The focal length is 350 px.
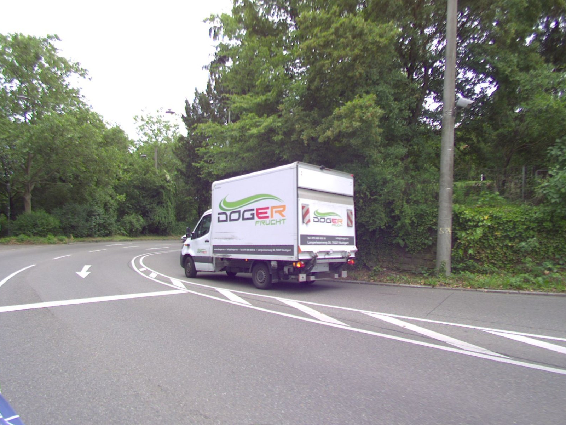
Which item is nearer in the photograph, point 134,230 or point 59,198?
point 59,198

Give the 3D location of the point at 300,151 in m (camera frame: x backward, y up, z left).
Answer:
(-12.41, 2.07, -0.61)

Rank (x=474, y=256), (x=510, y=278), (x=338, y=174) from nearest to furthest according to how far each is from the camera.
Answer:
(x=338, y=174) < (x=510, y=278) < (x=474, y=256)

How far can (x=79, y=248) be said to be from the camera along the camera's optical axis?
1095 inches

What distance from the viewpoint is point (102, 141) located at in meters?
30.1

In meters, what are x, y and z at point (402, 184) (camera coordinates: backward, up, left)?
(-10.57, 0.79, -3.50)

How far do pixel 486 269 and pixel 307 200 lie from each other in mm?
5400

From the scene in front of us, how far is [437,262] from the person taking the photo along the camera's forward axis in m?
10.4

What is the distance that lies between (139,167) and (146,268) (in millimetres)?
30355

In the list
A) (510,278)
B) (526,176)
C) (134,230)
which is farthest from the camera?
(134,230)

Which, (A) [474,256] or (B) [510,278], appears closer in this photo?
(B) [510,278]

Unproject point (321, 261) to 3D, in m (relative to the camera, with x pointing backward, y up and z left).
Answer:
(-7.61, -1.03, -0.82)

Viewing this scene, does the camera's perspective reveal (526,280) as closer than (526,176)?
Yes

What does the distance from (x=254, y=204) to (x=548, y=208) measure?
7.43 metres

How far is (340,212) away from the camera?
8277 millimetres

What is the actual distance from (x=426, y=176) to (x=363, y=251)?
452 cm

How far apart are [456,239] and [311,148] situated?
5.40 m

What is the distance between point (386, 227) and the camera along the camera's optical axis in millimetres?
10974

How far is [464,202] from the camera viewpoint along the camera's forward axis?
37.8ft

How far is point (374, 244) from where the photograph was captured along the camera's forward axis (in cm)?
930

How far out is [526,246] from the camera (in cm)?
931

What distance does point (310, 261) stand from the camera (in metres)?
7.82

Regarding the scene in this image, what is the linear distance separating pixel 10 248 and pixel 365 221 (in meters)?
26.5
